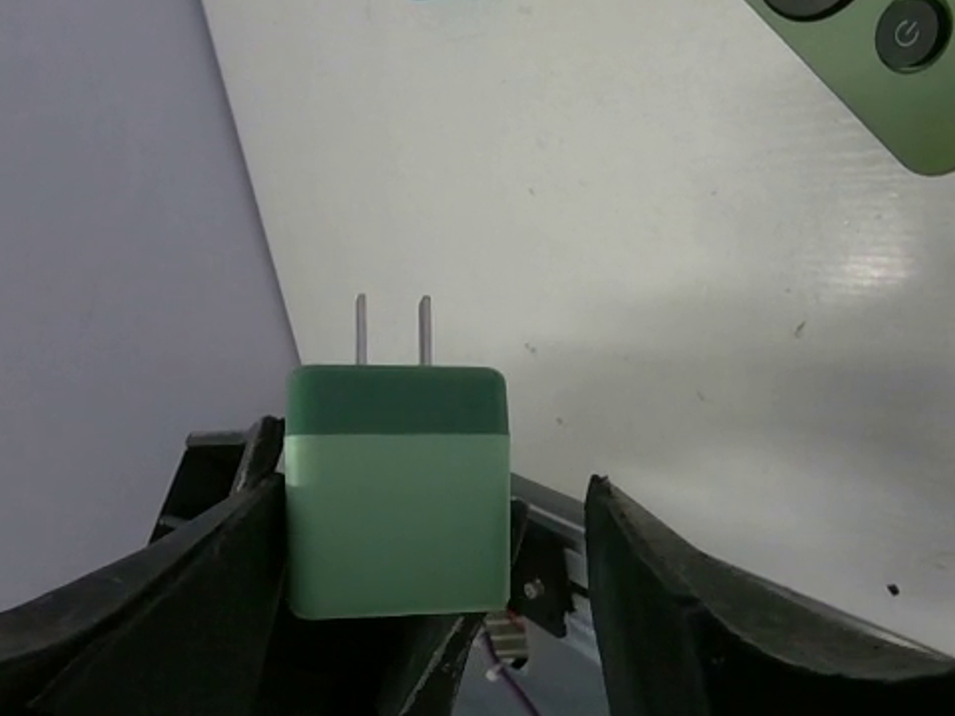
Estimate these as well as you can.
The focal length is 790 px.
After a 180-degree roll of the camera about its lens axis, is the green power strip pictured to the right or left of the plug?
Left.
Would packing the green power strip away shrink the tally of items left of the gripper in the camera's view?
No.
With y pointing up, when moving the mouse from the plug to the green power strip, is the vertical offset negative or positive?
Positive.
